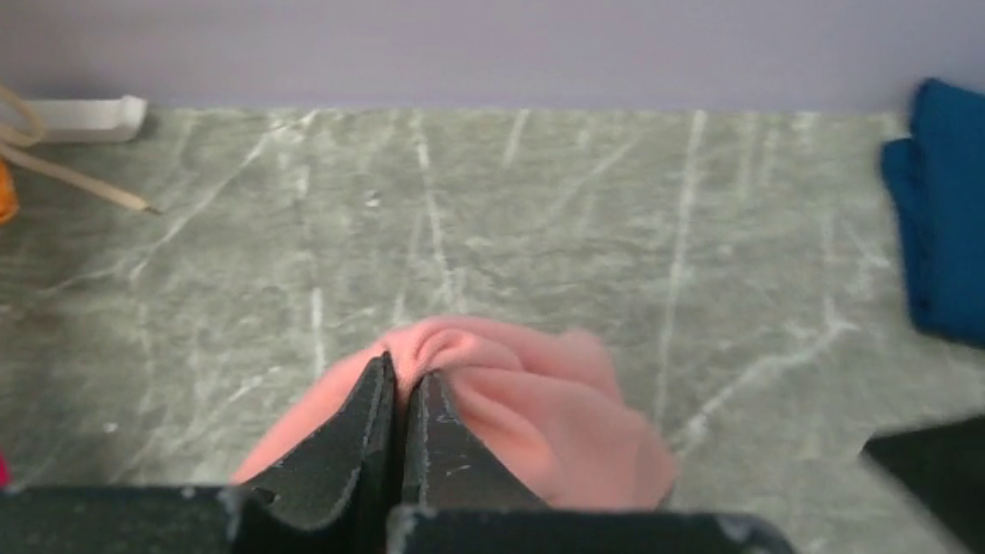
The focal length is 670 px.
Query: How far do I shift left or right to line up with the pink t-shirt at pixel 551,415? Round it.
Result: 0.03 m right
